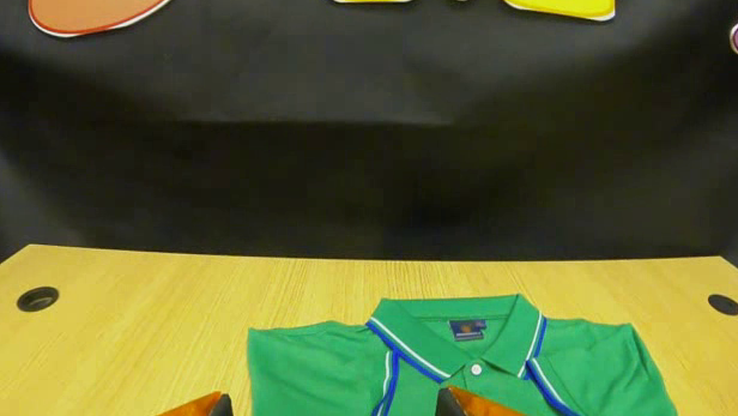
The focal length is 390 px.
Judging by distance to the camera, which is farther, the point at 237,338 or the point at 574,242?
the point at 574,242

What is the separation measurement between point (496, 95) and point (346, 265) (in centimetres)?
27.9

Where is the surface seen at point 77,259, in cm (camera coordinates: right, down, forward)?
(-39.3, 7.1, 40.8)

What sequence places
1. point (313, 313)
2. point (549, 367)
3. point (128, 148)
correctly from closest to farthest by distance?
point (549, 367), point (313, 313), point (128, 148)

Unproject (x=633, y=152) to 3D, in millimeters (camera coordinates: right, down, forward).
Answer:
(344, -89, 410)

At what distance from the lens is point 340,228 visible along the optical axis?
0.476m

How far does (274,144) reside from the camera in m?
0.435

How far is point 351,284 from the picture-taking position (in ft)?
1.292

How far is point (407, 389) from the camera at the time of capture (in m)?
0.242

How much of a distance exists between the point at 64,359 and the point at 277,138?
348 mm

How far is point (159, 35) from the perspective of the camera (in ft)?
1.251

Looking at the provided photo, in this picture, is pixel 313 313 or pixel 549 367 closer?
pixel 549 367

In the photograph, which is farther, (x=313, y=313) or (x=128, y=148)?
(x=128, y=148)

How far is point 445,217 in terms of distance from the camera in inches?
18.27

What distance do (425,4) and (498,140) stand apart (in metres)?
0.195

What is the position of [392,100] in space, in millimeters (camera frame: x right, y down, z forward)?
(28, -137, 415)

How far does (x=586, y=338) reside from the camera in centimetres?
29.2

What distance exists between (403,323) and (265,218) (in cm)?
24.5

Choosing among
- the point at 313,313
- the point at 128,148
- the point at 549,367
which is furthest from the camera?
the point at 128,148

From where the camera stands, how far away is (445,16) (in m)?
0.381

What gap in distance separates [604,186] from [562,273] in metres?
0.139

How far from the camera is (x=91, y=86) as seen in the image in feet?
1.275

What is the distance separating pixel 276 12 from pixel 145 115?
0.709ft
